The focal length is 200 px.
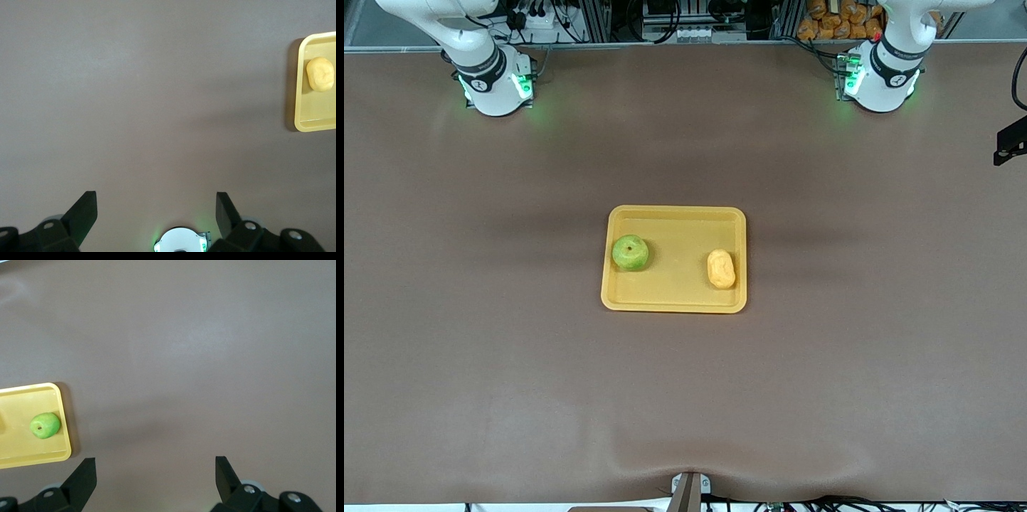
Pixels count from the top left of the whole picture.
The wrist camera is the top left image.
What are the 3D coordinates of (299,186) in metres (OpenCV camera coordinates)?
(0.413, 0.185, 0.644)

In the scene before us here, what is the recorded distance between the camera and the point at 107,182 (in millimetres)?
646

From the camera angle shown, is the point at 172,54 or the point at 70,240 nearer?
the point at 70,240

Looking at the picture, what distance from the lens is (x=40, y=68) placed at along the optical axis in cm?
55.2

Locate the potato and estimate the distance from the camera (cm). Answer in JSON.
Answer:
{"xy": [320, 74], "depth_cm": 52.9}

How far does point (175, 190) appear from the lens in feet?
2.142

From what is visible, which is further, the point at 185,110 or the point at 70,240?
the point at 185,110

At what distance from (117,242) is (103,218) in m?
0.110

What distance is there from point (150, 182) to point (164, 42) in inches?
16.46

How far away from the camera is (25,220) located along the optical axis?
2.259 feet

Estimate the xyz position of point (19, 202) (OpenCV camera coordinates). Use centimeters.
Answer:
(-49.7, 24.6, 66.9)

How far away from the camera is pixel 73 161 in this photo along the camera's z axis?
2.056ft

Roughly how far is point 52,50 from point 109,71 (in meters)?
0.159

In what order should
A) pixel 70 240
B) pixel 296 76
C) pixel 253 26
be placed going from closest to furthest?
pixel 70 240, pixel 253 26, pixel 296 76

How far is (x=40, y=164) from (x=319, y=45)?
0.870 meters

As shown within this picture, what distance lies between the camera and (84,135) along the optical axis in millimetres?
603

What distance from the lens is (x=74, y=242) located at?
8.9 cm

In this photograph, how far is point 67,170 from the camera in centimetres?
63.5
